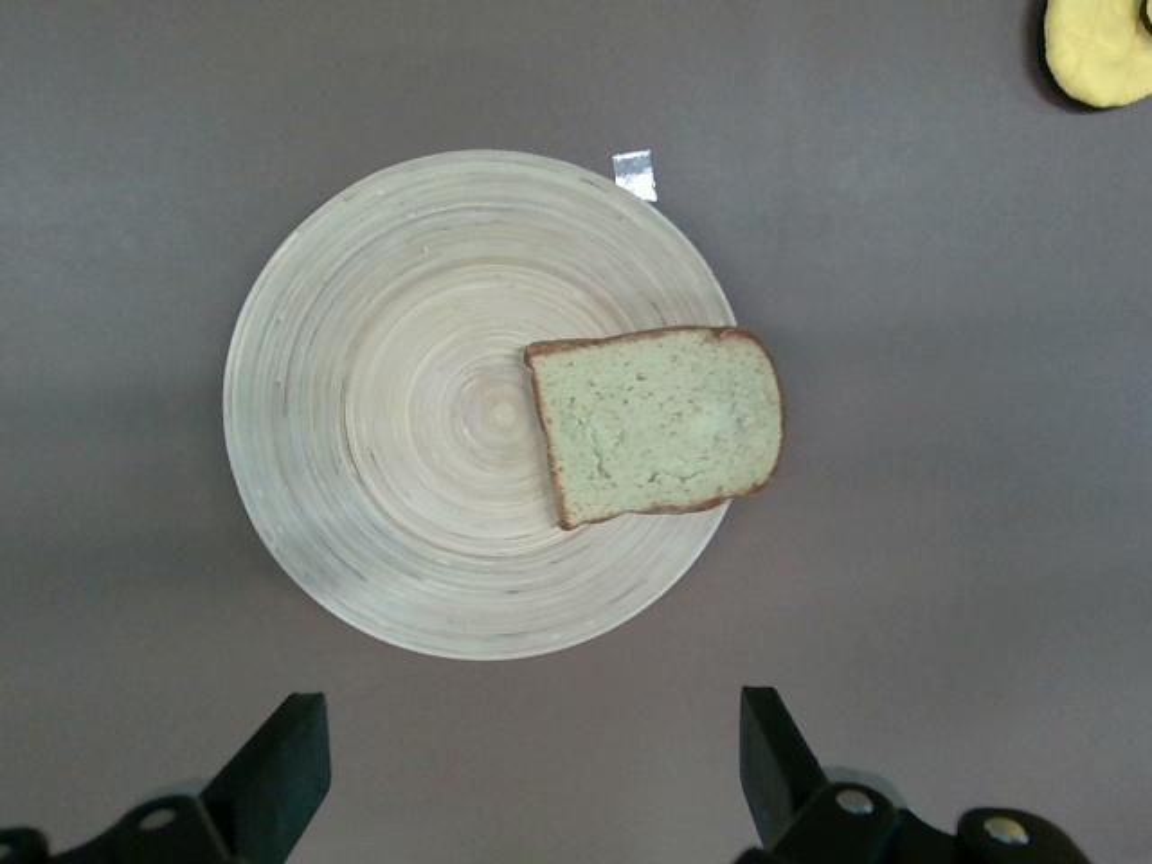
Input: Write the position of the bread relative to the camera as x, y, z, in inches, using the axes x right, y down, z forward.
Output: (1.8, -0.4, 16.1)
